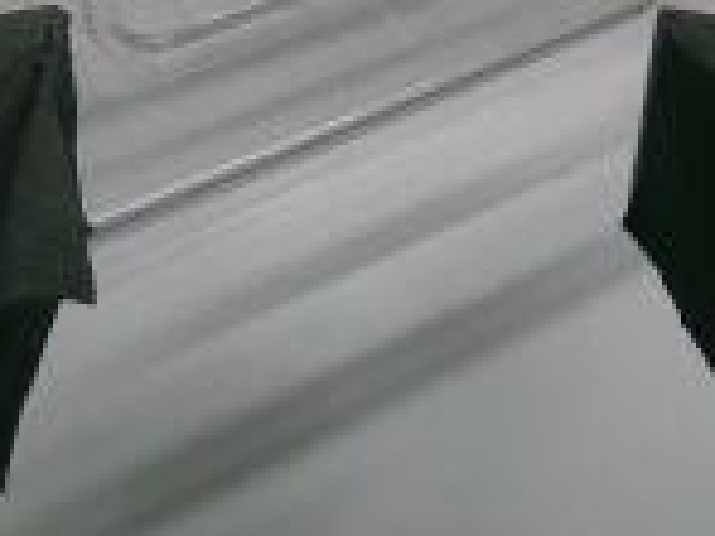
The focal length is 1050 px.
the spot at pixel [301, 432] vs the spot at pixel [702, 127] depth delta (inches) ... 1.9
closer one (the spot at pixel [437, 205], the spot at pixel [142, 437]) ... spot at pixel [142, 437]
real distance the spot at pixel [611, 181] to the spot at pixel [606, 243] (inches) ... 0.5
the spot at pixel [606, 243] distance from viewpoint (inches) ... 6.6
